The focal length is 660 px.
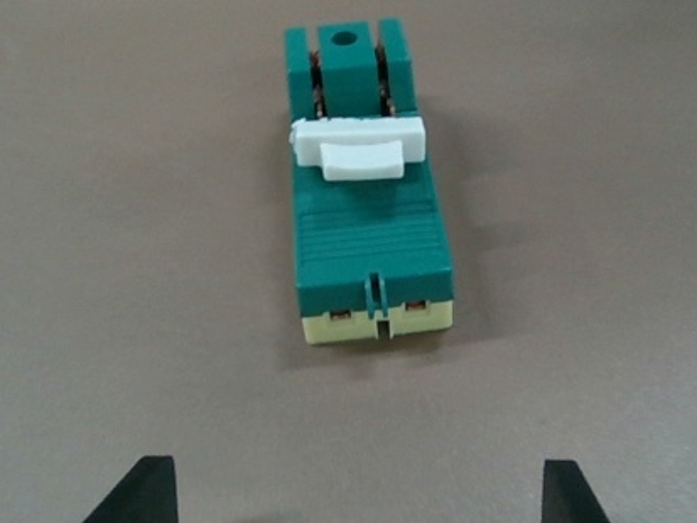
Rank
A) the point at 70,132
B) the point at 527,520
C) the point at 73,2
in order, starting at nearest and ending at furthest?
the point at 527,520
the point at 70,132
the point at 73,2

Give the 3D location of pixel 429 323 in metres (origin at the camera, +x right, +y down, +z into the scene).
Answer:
(0.024, 0.018, 0.192)

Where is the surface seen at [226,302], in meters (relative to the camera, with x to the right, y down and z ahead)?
(-0.038, 0.013, 0.211)

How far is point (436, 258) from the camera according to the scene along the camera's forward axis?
176mm

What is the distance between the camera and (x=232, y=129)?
0.27m

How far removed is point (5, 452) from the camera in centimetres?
18.4

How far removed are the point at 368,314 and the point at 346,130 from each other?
53 mm

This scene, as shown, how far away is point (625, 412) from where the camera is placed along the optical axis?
173 mm

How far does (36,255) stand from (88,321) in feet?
0.13

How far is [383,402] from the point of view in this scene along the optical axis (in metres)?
0.18

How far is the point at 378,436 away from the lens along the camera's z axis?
0.578 ft

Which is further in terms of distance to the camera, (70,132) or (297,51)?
(70,132)

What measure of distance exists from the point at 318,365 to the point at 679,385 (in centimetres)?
10.2

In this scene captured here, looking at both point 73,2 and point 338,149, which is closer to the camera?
point 338,149

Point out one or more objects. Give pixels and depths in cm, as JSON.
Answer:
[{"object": "switch", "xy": [362, 194], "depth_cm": 19.3}]

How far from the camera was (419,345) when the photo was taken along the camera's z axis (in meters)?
0.19

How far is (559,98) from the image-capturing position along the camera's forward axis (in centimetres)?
26.4

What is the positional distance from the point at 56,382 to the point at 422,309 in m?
0.11
